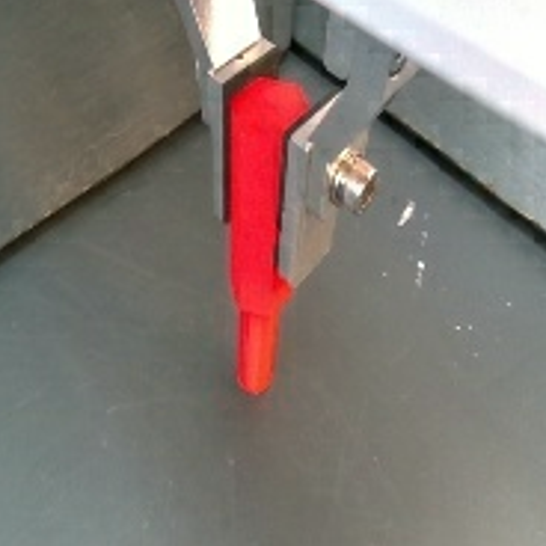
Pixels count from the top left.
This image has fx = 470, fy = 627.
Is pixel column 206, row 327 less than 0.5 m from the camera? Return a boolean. true
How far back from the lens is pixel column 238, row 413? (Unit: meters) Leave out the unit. 0.189
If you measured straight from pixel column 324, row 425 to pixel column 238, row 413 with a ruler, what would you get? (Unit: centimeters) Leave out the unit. 3.6
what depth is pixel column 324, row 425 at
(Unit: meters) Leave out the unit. 0.191
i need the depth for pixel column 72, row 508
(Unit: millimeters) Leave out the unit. 162
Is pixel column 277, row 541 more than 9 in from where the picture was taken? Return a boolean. false
